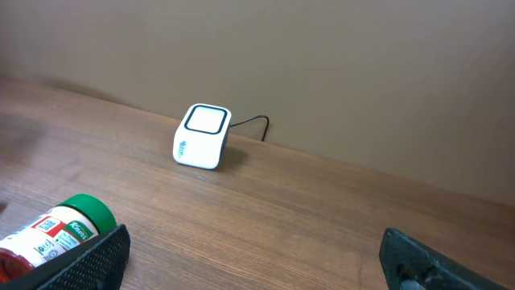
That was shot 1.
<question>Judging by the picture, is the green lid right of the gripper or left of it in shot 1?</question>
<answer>Left.</answer>
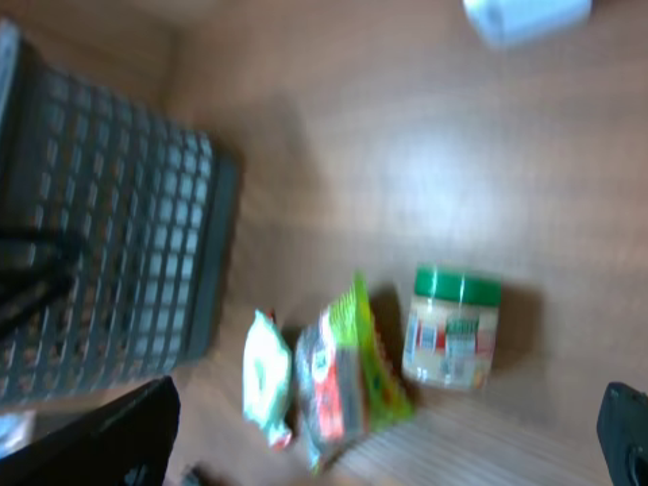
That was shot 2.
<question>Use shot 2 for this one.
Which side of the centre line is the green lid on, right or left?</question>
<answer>Right.</answer>
